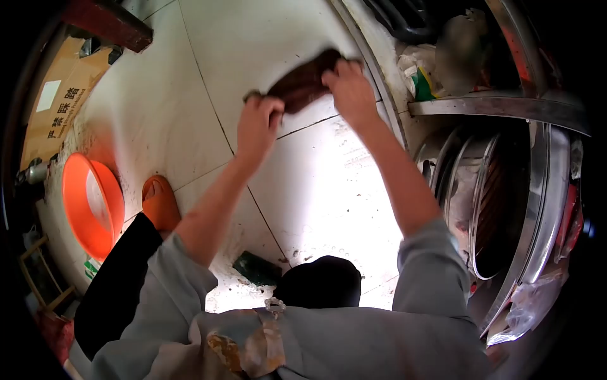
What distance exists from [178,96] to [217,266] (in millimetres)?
482

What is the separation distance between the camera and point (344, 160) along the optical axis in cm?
48.1

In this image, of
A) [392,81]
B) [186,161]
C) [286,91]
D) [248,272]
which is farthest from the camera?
[248,272]

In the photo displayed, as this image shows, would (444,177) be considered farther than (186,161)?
No

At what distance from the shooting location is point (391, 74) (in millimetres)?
361

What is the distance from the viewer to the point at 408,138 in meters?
0.40

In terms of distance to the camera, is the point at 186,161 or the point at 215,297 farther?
the point at 215,297

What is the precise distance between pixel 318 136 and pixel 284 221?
0.758 feet

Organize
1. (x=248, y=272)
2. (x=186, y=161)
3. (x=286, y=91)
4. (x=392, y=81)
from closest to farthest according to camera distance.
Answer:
1. (x=286, y=91)
2. (x=392, y=81)
3. (x=186, y=161)
4. (x=248, y=272)

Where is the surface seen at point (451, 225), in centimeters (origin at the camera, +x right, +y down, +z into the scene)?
(29.3, 7.2, 28.7)

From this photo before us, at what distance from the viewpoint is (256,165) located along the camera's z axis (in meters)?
0.29

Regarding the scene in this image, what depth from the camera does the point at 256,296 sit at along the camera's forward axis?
0.54 metres

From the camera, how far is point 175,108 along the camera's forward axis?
1.273ft

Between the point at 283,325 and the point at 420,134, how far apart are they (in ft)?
1.59

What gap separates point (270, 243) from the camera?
1.666 feet

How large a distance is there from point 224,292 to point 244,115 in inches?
21.00

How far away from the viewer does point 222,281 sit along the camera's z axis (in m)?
0.52

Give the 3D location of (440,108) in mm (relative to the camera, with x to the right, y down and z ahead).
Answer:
(274, -156, 281)

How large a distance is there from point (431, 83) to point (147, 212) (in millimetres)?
721

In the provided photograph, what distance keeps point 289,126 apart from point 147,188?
0.41 meters

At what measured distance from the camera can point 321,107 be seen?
44.4 cm

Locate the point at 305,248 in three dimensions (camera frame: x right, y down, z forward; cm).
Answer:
(1.6, 16.6, 52.4)

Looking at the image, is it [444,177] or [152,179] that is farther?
[152,179]
